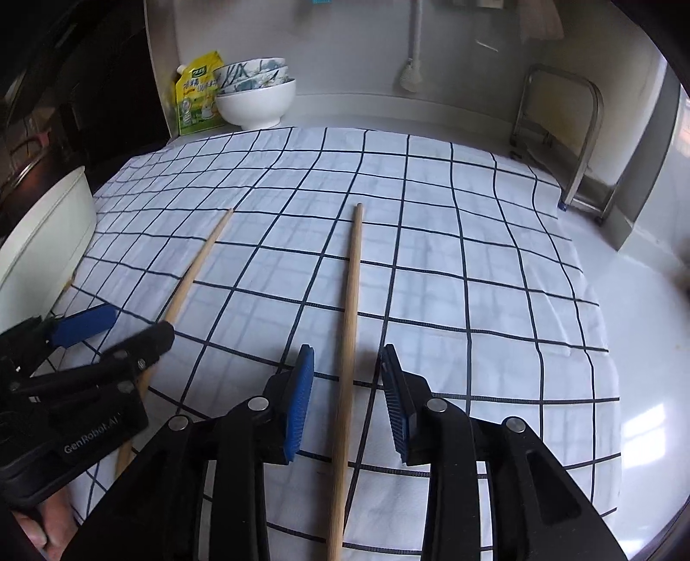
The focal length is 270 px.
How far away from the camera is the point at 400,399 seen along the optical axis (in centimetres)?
8.0

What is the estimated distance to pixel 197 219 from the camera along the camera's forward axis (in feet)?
0.661

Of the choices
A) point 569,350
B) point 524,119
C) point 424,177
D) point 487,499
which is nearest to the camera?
point 487,499

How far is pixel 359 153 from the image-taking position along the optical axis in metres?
0.253

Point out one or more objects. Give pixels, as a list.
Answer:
- metal rack [565,143]

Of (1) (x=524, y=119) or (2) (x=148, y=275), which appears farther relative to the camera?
(1) (x=524, y=119)

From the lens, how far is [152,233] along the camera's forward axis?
0.639 feet

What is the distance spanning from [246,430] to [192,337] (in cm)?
9.5

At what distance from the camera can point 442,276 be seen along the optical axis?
157 millimetres

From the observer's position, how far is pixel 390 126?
34.9 centimetres

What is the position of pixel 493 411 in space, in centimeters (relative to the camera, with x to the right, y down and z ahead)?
(7.2, 5.7, 10.6)

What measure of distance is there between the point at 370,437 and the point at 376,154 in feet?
0.838

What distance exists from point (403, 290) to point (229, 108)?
1.224 ft

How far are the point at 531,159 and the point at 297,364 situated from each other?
1.320ft

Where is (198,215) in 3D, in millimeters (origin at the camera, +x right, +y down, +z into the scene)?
(-133, -72, 205)

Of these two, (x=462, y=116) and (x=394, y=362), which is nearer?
(x=394, y=362)

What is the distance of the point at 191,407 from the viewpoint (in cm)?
10.9

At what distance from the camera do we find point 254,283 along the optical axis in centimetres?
15.7
